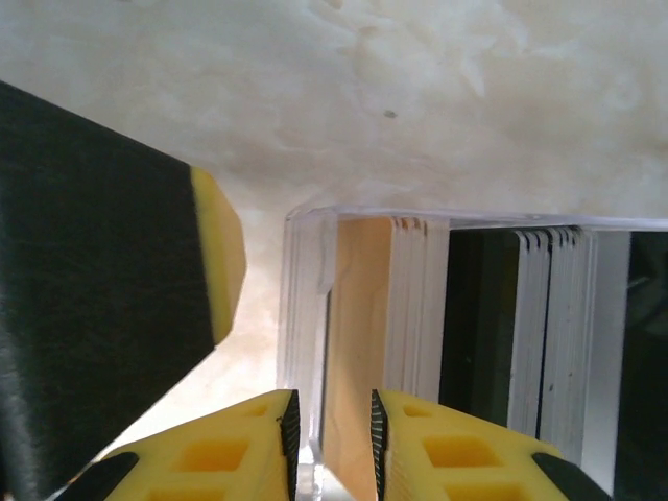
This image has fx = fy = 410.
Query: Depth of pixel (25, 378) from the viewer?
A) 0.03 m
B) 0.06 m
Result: B
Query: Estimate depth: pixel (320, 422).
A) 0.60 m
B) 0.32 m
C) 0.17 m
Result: C
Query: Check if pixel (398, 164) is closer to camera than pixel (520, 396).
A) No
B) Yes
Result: A
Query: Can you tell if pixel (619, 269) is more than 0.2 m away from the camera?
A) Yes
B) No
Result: B
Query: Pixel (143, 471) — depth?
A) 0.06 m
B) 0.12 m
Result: A
